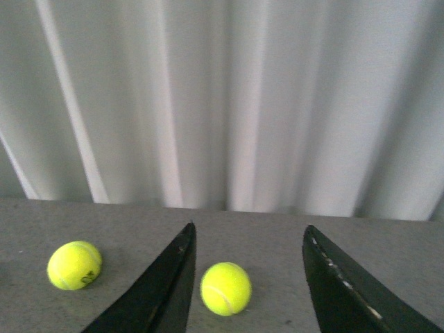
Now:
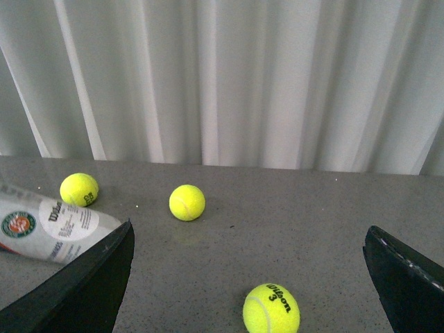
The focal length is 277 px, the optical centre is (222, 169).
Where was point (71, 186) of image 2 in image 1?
[63, 265]
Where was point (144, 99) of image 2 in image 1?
[160, 133]
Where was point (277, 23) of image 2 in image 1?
[345, 36]
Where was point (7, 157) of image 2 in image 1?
out of view
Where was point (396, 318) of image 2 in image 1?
on the gripper
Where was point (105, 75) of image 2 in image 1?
[108, 102]
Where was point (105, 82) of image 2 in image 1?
[108, 111]
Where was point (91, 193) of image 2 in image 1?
[91, 272]
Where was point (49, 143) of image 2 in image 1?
[37, 183]
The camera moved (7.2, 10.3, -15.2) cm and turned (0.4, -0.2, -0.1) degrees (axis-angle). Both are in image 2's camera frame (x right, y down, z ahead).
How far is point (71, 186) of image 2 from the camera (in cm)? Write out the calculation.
Match in image 1: (63, 265)
Lens distortion: small
Without the rotation = (63, 265) rotated by (-0.4, 0.2, 0.1) degrees = (64, 267)
Shift in y = 267 - 186 = 81 px
Pixels from centre = 267 - 169 = 98 px
Depth = (focal length * move down - pixels from centre * move ahead) / shift = (277 * 10.3 - 98 * (-15.2)) / 81 = (2853.1 - (-1489.6)) / 81 = 4342.7 / 81 = 53.6 cm
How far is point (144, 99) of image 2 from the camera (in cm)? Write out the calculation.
Match in image 1: (160, 133)
Lens distortion: small
Without the rotation = (160, 133) rotated by (-0.4, 0.2, 0.1) degrees = (161, 135)
Shift in y = 135 - 99 = 36 px
Pixels from centre = 135 - 169 = -34 px
Depth = (focal length * move down - pixels from centre * move ahead) / shift = (277 * 10.3 - (-34) * (-15.2)) / 36 = (2853.1 - 516.8) / 36 = 2336.3 / 36 = 64.9 cm
